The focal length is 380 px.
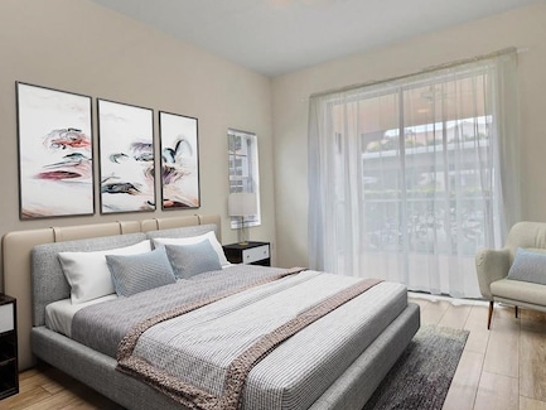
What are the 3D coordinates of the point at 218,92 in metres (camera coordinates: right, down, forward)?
(-0.70, -1.41, 4.64)

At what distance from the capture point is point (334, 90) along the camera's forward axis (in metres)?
5.05

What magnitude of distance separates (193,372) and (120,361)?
1.72ft

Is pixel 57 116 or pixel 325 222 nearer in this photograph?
pixel 57 116

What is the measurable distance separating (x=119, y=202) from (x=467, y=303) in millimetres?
3789

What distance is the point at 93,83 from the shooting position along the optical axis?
10.4ft

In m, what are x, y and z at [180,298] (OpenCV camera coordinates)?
(-0.65, 0.65, 2.58)

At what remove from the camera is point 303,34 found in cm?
423

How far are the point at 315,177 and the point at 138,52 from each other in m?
2.76

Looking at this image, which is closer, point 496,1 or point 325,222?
point 496,1

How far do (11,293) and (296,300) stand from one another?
2025 mm

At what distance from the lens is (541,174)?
4.04 meters

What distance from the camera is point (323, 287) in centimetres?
294

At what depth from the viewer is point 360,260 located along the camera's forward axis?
4.97 metres

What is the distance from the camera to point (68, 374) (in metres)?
2.32

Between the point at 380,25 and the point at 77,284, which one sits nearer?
the point at 77,284

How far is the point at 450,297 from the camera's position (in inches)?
176

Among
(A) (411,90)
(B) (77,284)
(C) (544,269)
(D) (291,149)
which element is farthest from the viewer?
(D) (291,149)

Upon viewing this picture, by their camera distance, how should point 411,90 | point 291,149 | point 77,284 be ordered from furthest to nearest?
1. point 291,149
2. point 411,90
3. point 77,284

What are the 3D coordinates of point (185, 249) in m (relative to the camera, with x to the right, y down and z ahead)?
(-0.80, 0.40, 3.34)

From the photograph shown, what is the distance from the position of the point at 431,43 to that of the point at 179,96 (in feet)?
9.50

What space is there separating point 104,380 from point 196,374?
758 mm

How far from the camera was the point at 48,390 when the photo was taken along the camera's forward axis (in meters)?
2.36
